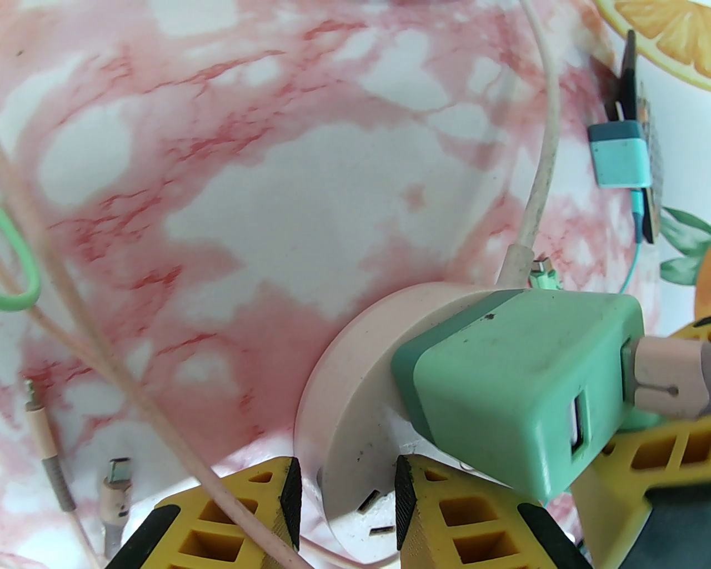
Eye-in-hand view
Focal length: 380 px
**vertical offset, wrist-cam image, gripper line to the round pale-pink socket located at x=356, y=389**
Up: 2.3 cm.

